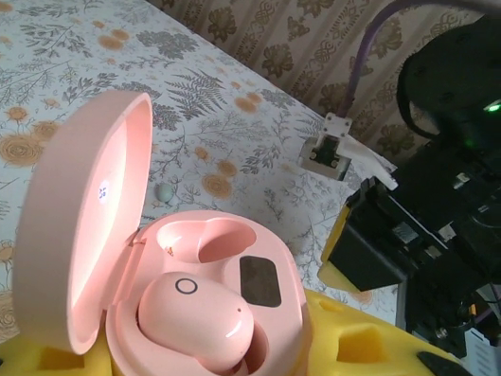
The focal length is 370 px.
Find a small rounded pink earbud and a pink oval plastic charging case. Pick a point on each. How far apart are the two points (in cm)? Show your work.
Small rounded pink earbud: pixel (192, 315), depth ≈ 6.2 cm
Pink oval plastic charging case: pixel (87, 263), depth ≈ 7.1 cm
Gap in the image plane ≈ 2.2 cm
Depth gap = 7.1 - 6.2 = 0.9 cm
Distance = √(gap in the image plane² + depth gap²) = √(2.2² + 0.9²) = 2.4 cm
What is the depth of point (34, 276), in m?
0.053
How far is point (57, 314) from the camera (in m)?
0.054
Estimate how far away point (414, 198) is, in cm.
27.8
